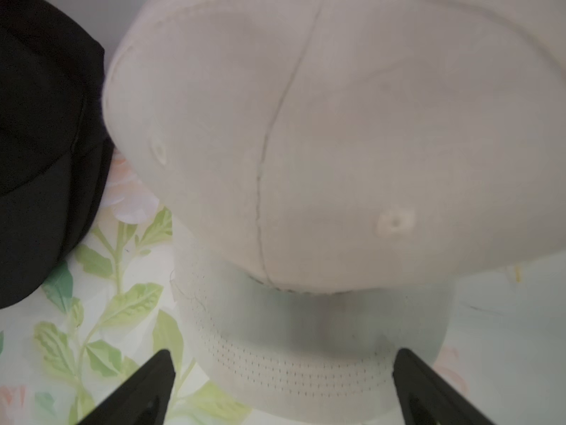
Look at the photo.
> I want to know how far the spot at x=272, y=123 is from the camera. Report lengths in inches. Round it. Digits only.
3
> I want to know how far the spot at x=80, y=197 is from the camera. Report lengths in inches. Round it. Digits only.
8
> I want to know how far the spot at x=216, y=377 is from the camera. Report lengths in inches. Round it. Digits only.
6
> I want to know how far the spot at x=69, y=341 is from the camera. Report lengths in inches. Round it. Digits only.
7
